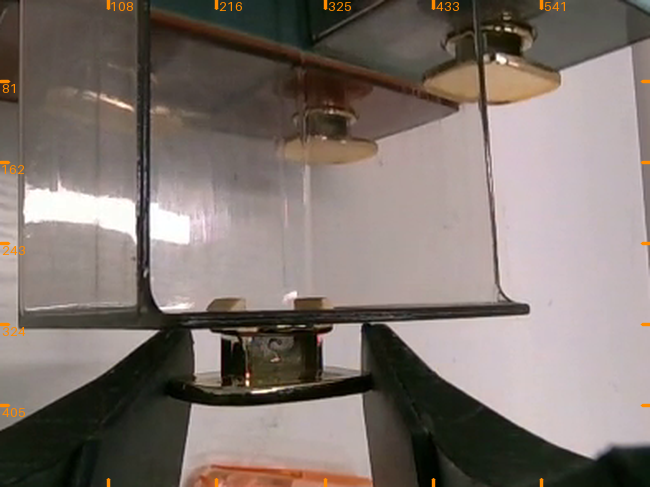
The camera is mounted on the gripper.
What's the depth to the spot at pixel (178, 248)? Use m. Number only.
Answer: 0.235
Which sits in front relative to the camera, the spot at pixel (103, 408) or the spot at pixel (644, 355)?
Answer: spot at pixel (103, 408)
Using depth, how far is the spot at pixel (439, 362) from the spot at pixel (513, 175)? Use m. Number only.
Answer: 0.130
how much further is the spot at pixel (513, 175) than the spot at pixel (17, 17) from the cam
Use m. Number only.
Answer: 0.235
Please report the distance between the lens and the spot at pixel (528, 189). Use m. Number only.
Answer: 0.395
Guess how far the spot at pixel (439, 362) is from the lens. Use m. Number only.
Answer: 0.321
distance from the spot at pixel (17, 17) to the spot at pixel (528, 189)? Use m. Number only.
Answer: 0.313
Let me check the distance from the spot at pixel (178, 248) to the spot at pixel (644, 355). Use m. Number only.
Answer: 0.370
